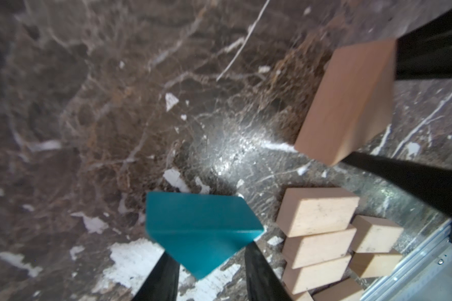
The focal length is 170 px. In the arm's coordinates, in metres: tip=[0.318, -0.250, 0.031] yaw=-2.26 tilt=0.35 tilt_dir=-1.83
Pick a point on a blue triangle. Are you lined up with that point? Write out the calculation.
Blue triangle: at (201, 227)
Where the gripper would land: (213, 250)
Error right in the image ~ -0.009 m
Error up in the image ~ 0.027 m
Image right, in the arm's axes = (cos(yaw), sin(yaw)) = (cos(-2.26), sin(-2.26)) = (-0.636, -0.772)
Image up, in the arm's axes = (-sin(yaw), cos(yaw)) = (0.772, -0.636)
Move = error right * image right + error up * image up = -0.009 * (-0.636, -0.772) + 0.027 * (0.772, -0.636) = (0.027, -0.010) m
New position = tip + move = (0.318, -0.250) + (0.027, -0.010) = (0.345, -0.260) m
Distance to move = sqrt(0.027**2 + (-0.010)**2) = 0.029 m
Lined up (within 0.02 m)? 0.029 >= 0.02, so no
